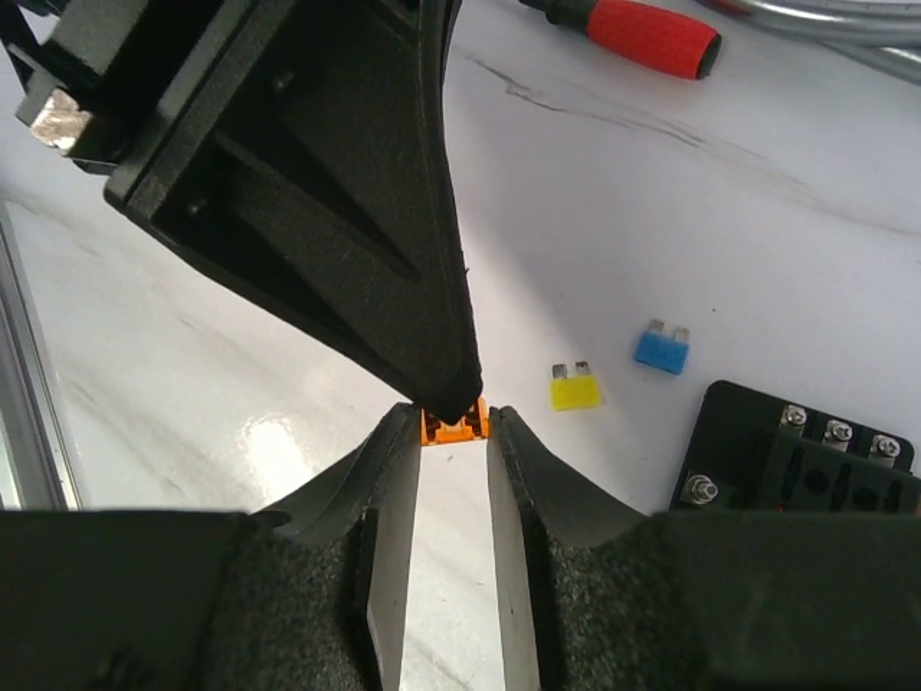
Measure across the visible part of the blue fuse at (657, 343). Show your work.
Real span ≈ 1.9 cm
Edges: (640, 338), (686, 353)
Apparent span = √((686 - 640)² + (353 - 338)²) = 48 px
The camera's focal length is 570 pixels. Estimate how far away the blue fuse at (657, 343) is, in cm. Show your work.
Distance = focal length · real span / apparent span = 570 · 1.9 / 48 = 22.6 cm
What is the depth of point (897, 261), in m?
0.216
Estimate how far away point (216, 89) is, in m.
0.100
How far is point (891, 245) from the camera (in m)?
0.218
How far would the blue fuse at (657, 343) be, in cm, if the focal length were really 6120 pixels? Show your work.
Distance = focal length · real span / apparent span = 6120 · 1.9 / 48 = 242.2 cm
